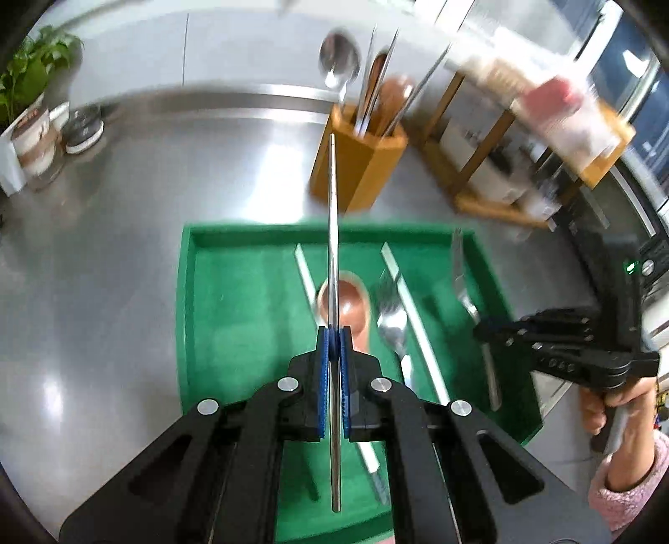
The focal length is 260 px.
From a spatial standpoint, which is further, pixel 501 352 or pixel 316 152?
pixel 316 152

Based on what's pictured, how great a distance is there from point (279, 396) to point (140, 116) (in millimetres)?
496

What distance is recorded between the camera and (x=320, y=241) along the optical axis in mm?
244

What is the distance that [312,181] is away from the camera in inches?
11.57

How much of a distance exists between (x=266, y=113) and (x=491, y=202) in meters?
0.453

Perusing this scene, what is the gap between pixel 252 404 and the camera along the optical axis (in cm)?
6.8

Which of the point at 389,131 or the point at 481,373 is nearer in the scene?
the point at 481,373

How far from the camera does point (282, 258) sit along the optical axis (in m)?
0.231

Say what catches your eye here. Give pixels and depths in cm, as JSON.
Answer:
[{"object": "wooden utensil holder", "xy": [360, 168], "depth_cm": 24.3}, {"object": "thin metal chopstick", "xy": [333, 230], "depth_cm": 13.6}, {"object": "green tray", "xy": [184, 318], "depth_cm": 14.9}]

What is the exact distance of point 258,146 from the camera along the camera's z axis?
1.066ft

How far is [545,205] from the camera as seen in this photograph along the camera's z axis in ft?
1.450

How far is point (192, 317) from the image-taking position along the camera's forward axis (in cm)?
17.4

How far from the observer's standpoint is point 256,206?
0.268m

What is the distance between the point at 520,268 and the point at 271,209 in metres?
0.421

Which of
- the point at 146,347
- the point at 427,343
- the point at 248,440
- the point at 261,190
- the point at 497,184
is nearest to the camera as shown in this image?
the point at 248,440

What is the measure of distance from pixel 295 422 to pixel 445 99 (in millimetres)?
508

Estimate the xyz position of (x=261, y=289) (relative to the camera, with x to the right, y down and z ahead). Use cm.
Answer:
(-6.2, 1.6, 21.0)

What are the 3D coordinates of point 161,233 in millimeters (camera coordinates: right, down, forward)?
(-176, -37, 217)
